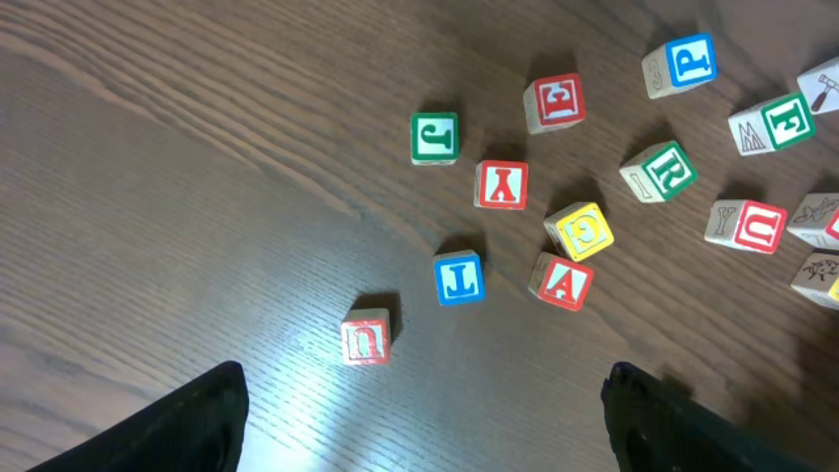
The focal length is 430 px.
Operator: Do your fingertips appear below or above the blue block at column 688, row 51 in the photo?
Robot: below
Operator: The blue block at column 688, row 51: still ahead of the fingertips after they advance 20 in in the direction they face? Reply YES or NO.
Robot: NO
